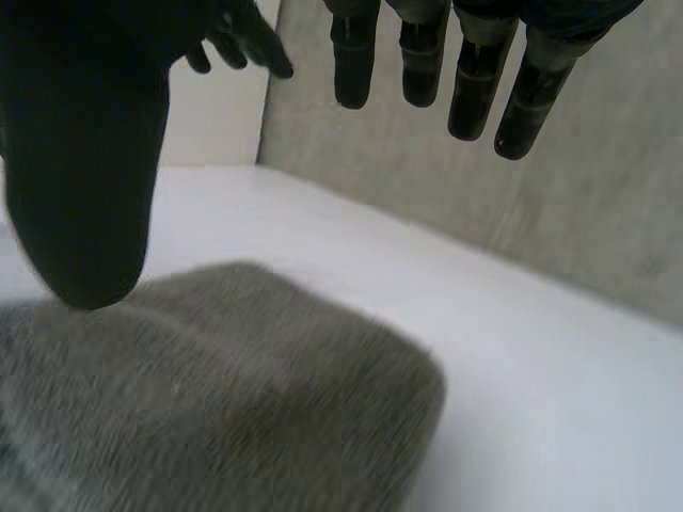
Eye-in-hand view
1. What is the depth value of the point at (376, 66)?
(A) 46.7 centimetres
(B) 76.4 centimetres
(B) 76.4 centimetres
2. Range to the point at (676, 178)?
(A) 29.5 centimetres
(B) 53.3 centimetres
(B) 53.3 centimetres
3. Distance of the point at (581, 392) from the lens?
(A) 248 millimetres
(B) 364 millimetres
(B) 364 millimetres
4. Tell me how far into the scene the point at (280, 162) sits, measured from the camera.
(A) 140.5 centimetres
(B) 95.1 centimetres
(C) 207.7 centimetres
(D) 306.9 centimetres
(B) 95.1 centimetres
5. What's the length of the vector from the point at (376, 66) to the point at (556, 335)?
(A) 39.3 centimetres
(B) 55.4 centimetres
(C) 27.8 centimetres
(B) 55.4 centimetres
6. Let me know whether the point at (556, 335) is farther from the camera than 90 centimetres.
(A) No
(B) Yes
(A) No
